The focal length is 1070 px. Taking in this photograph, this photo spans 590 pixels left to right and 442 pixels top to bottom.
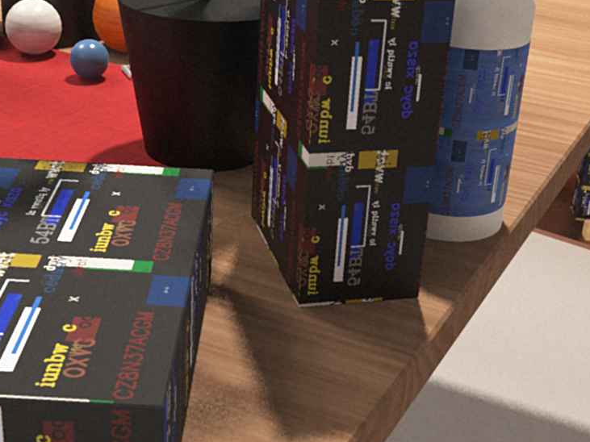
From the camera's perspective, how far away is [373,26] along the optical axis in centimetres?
45.9

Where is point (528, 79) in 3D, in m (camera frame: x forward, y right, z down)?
(0.863, 0.188, -0.114)

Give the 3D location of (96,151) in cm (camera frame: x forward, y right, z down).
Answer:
(67.1, -12.5, -4.4)

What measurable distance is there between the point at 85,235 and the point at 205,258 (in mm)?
65

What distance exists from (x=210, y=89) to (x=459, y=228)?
164mm

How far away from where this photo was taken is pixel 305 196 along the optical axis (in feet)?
1.601

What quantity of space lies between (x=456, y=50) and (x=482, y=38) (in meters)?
0.014

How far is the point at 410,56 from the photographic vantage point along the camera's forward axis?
470mm

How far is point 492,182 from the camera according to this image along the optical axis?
1.900ft

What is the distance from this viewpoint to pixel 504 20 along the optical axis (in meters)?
0.537

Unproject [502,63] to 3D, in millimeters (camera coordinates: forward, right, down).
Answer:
(547, 106, -81)

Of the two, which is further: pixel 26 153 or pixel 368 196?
pixel 26 153

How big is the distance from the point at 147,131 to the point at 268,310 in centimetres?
19.2

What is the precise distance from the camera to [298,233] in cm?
50.4

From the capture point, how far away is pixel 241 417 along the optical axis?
17.00 inches

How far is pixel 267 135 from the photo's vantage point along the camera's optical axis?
552 mm

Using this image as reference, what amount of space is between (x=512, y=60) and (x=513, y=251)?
128 millimetres

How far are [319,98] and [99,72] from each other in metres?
0.358

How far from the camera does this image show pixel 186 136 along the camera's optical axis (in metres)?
0.638
